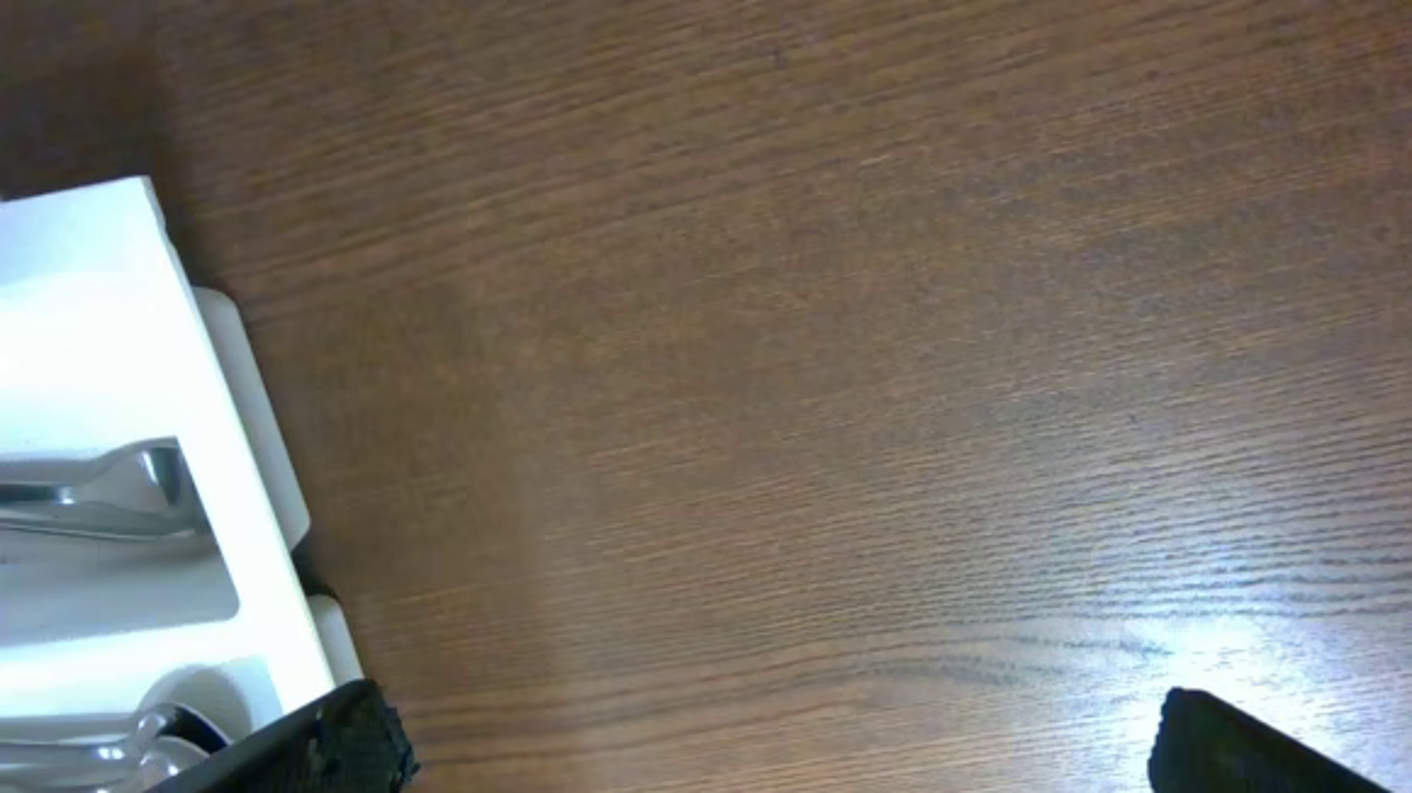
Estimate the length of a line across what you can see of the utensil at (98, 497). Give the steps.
Actual size ≈ 2.7 cm
Edges: (92, 460), (105, 539)
Apparent size = √((105 - 92)² + (539 - 460)²) = 80 px
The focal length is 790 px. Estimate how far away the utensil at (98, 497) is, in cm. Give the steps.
Distance from the camera = focal length × actual size / apparent size = 790 × 2.7 / 80 = 26.7 cm
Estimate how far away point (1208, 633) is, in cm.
24.9
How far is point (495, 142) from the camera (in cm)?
22.5
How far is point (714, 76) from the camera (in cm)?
21.6
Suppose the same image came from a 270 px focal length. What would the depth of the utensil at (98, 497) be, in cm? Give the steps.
Distance from the camera = focal length × actual size / apparent size = 270 × 2.7 / 80 = 9.1 cm
